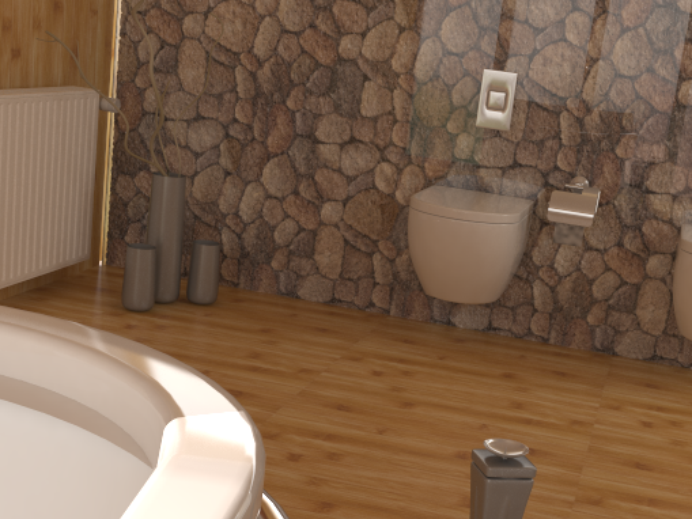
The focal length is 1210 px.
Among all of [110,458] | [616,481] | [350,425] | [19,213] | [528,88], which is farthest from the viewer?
[528,88]

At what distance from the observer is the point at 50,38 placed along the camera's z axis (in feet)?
13.6

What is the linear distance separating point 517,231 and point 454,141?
527 millimetres

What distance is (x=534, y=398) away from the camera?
3.66 meters

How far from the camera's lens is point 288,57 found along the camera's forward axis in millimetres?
4417

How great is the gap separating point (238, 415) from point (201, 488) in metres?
0.17

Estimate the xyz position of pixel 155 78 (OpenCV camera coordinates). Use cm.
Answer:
(-70, -67, 457)

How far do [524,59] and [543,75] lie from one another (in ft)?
0.28

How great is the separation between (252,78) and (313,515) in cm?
224

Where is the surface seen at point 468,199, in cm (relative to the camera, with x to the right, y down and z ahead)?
(41, -20, 408)

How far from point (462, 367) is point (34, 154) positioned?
60.2 inches

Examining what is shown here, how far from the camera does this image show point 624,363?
4199 millimetres

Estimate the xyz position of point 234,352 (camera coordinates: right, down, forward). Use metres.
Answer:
(-0.35, 0.29, 3.78)

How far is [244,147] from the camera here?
4.52 m

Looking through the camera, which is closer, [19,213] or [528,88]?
[19,213]

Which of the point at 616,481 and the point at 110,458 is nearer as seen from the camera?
the point at 110,458

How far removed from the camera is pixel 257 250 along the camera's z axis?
4.57m

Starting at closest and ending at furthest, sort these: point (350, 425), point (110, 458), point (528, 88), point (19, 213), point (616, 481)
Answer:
point (110, 458), point (616, 481), point (350, 425), point (19, 213), point (528, 88)

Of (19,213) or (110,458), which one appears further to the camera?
(19,213)

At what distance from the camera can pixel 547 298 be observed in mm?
4297

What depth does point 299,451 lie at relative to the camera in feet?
9.79

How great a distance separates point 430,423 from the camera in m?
3.31

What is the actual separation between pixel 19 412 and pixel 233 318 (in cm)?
288
